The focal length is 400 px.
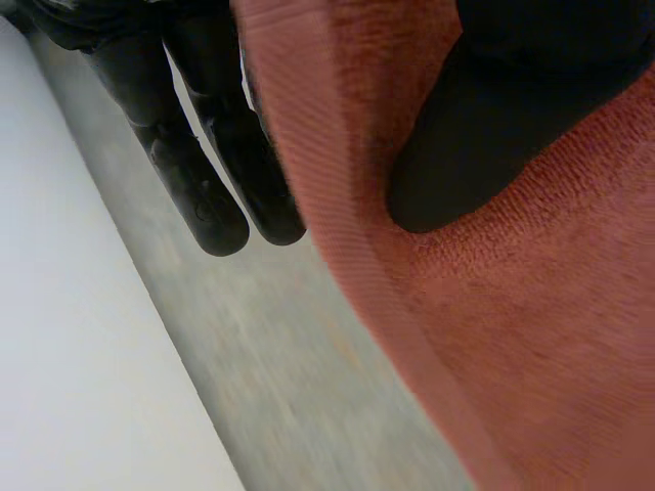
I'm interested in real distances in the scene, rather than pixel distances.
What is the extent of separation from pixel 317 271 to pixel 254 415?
0.772 ft

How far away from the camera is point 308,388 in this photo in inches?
22.77

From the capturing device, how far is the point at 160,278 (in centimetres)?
71.7

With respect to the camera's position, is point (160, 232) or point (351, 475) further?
point (160, 232)

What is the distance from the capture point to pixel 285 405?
581 millimetres

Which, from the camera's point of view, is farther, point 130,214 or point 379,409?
point 130,214

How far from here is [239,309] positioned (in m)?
0.65

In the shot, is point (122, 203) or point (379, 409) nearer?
point (379, 409)

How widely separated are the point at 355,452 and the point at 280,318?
21.8cm

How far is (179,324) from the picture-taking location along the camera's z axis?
67.9 centimetres

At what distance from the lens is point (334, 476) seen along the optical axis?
0.53 metres

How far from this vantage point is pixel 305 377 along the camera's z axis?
0.58 m

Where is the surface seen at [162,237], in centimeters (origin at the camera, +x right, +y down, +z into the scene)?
(-30.7, -2.0, 73.9)

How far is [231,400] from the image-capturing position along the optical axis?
0.61 metres

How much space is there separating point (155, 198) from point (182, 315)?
9.09 inches

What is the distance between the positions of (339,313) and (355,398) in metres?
0.12

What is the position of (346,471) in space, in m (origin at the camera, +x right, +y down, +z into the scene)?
(0.024, 0.293, 0.527)

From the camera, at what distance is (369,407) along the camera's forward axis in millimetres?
543

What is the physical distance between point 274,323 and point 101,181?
0.46 meters

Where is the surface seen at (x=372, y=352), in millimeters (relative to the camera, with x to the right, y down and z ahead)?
(62, 147, 568)

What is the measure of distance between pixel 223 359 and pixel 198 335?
0.212ft
